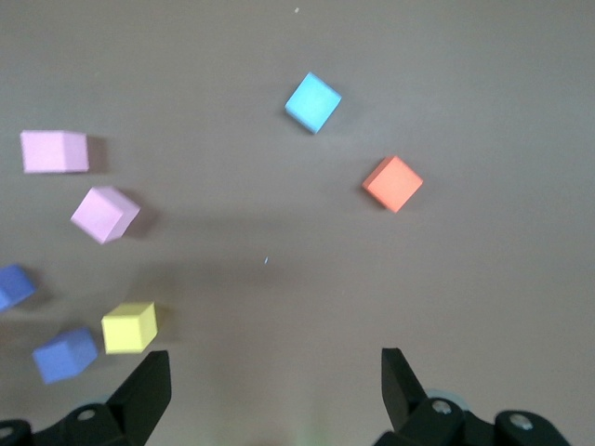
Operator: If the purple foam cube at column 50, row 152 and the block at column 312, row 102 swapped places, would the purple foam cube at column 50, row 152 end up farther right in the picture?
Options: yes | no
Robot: yes
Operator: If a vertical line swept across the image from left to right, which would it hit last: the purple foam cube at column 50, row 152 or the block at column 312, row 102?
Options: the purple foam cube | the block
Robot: the block
